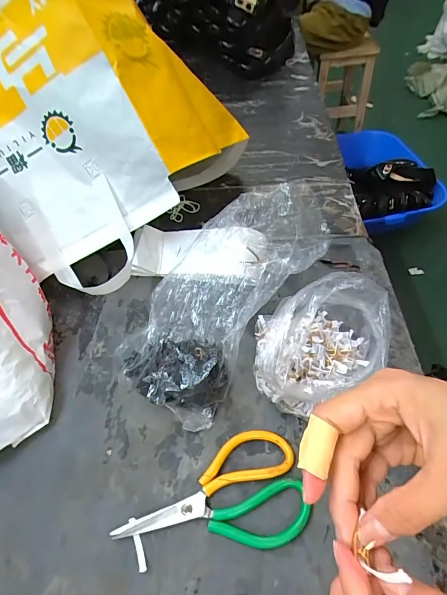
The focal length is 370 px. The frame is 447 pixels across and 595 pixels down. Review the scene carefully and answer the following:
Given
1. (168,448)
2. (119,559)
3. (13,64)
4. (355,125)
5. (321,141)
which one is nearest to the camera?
(119,559)

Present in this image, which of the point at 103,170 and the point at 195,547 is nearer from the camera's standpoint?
the point at 195,547

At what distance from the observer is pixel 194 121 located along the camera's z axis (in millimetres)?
518

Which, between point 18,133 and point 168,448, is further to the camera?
point 18,133

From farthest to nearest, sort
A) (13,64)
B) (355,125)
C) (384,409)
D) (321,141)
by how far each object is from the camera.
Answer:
(355,125) → (321,141) → (13,64) → (384,409)

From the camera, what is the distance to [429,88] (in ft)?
6.553

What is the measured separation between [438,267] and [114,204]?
142.2 centimetres

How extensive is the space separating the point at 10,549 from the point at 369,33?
1907 millimetres

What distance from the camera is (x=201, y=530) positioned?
0.368 m

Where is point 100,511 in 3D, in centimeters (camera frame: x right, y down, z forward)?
(-12.9, 22.5, 38.8)

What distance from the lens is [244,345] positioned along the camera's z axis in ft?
1.593

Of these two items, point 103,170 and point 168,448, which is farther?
point 103,170

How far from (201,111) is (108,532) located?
0.539 meters

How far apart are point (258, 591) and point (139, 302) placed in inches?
14.33

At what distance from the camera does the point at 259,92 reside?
895 mm

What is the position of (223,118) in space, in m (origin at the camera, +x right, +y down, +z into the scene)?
(0.000, -0.276, 0.569)

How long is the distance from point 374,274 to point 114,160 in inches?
15.46

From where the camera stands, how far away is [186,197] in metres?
0.642

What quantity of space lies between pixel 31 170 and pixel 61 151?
5.2 cm

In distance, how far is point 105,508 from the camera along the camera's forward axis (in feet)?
1.275

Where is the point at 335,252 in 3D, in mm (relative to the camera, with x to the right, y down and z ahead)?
(168, -68, 552)

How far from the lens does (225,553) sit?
35.6cm

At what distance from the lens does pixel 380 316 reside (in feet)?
1.294
